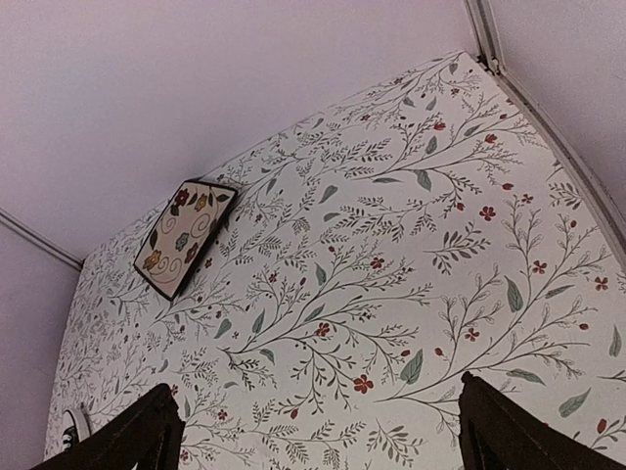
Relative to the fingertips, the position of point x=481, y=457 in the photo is lower.
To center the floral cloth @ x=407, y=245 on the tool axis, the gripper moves 0.097 m to the right and 0.069 m down.
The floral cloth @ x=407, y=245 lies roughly 0.268 m from the fingertips.
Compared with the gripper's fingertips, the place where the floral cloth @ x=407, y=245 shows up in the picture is higher.
